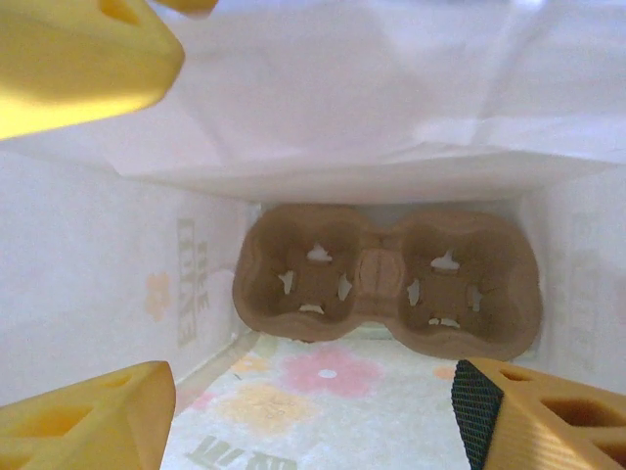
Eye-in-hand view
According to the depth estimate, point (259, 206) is 335 millimeters from the camera.
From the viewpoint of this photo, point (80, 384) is 78 millimeters away.
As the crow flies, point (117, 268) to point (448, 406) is 177 millimeters.
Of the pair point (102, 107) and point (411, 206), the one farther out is point (411, 206).
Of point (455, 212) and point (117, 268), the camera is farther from point (455, 212).
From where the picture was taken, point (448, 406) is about 201 millimeters away.
